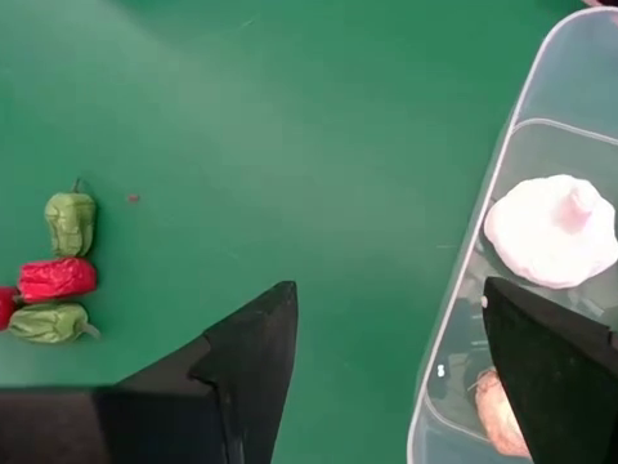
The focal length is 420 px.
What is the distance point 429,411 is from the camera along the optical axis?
0.21 meters

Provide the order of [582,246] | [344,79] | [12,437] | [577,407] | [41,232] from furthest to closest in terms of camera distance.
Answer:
[41,232] > [344,79] > [582,246] > [577,407] > [12,437]

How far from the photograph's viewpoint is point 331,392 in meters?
0.22

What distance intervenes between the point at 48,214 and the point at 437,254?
0.22m

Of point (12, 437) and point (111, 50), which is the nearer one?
point (12, 437)

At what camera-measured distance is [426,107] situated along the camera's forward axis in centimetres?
23.0

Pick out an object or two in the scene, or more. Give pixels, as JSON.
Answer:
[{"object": "clear basket", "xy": [601, 89]}]

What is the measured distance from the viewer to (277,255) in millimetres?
234

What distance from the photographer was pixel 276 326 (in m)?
0.09

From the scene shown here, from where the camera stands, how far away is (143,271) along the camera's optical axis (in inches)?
9.78

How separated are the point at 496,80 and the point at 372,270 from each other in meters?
0.13

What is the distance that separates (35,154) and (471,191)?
0.871ft

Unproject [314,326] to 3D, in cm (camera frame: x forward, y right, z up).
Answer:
(22.5, 0.3, -5.1)

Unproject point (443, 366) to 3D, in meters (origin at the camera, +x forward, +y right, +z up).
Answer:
(0.209, 0.069, -0.069)

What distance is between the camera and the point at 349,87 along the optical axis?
0.787 feet

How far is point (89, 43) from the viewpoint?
0.913 feet

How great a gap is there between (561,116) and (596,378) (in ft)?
0.64

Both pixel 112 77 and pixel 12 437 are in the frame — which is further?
pixel 112 77
